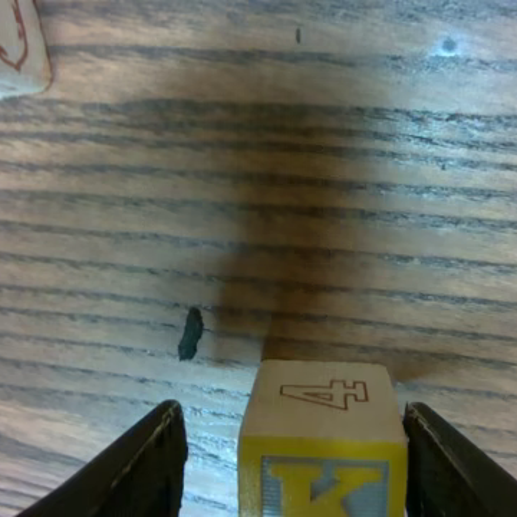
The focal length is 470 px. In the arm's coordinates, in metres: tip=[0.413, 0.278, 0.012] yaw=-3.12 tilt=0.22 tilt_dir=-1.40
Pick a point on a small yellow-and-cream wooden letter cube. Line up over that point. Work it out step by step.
Small yellow-and-cream wooden letter cube: pixel (320, 450)
Where the gripper would land: (289, 427)
Gap right in the picture ≈ 0.006 m
Gap up in the picture ≈ 0.005 m (as if seen from straight overhead; perspective puts the point's pixel below the landing spot)
Picture right, in the arm's axes = (cos(yaw), sin(yaw)) = (cos(-3.12), sin(-3.12)) = (-1.000, -0.022)
Picture up, in the arm's axes = (-sin(yaw), cos(yaw)) = (0.022, -1.000)
Move = gap right × picture right + gap up × picture up = 0.006 × (-1.000, -0.022) + 0.005 × (0.022, -1.000) = (-0.006, -0.005) m
Target = tip + move = (0.413, 0.278) + (-0.006, -0.005) = (0.407, 0.273) m
Distance to move = √((-0.006)² + (-0.005)²) = 0.008 m
Lined up already (within 0.02 m)? 0.008 < 0.02, so yes
